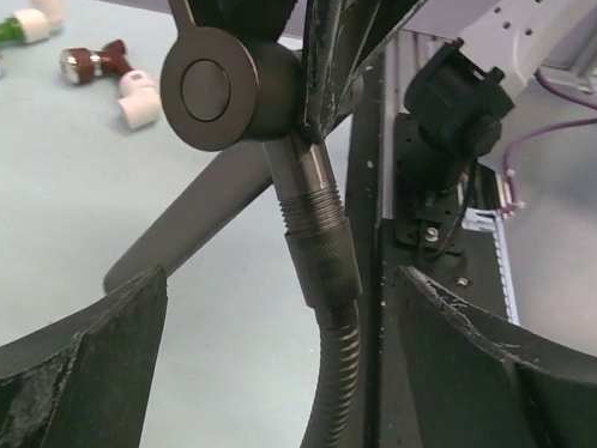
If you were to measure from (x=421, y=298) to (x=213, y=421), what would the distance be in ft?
0.899

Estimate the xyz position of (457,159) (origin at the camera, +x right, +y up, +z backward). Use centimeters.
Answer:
(15.3, 6.2, -45.5)

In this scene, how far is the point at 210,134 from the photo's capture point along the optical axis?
11.8 centimetres

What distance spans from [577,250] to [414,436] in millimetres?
283

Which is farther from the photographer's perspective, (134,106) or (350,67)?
(134,106)

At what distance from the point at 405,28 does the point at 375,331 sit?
0.520 meters

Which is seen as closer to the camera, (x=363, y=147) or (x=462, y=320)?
(x=462, y=320)

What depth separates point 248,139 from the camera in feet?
0.395

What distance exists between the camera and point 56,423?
78 mm

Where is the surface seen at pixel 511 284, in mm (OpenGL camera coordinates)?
(206, -59, -457)

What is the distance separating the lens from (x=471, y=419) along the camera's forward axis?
0.289ft

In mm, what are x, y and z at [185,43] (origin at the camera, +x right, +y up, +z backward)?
(-28, 45, -115)

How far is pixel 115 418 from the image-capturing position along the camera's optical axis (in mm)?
104

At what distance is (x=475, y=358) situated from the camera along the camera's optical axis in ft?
0.280

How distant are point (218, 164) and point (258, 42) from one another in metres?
0.101

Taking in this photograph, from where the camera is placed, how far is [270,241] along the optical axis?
1.474 ft

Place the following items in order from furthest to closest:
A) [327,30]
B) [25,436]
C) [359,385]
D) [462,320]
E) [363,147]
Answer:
[363,147]
[359,385]
[327,30]
[462,320]
[25,436]

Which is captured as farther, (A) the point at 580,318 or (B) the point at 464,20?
(B) the point at 464,20

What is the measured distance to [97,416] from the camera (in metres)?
0.094

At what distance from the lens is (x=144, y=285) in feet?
0.412

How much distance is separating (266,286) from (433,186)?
0.673ft

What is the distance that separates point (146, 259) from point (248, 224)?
211 mm

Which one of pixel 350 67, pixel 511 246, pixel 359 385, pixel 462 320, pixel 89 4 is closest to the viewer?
pixel 462 320
